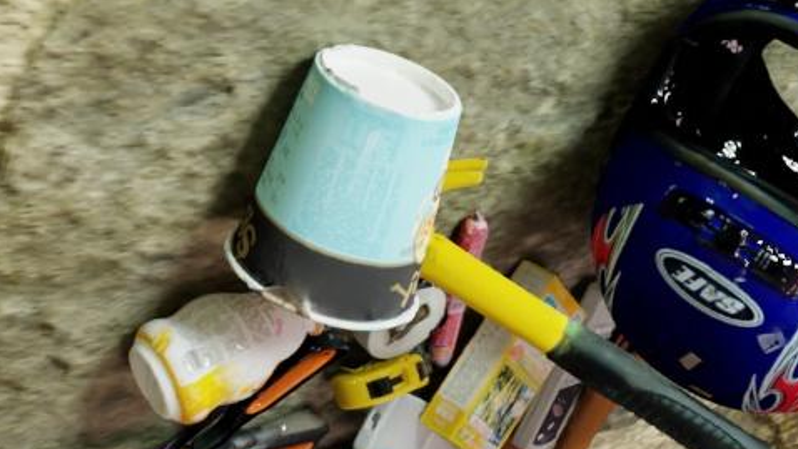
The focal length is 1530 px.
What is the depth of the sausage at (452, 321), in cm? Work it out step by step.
Edge pixels: (477, 212), (433, 367)
Actual size ≈ 11.0 cm
Apparent size = √((477 − 433)² + (367 − 212)²) = 161 px
Distance = focal length × actual size / apparent size = 1530 × 11.0 / 161 = 104.5 cm
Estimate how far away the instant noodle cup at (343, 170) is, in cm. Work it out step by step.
Edge pixels: (419, 64), (304, 315)
Actual size ≈ 14.5 cm
Apparent size = √((419 − 304)² + (315 − 64)²) = 276 px
Distance = focal length × actual size / apparent size = 1530 × 14.5 / 276 = 80.4 cm
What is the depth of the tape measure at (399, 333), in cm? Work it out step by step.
Edge pixels: (368, 353), (447, 297)
Actual size ≈ 6.3 cm
Apparent size = √((447 − 368)² + (353 − 297)²) = 97 px
Distance = focal length × actual size / apparent size = 1530 × 6.3 / 97 = 99.4 cm
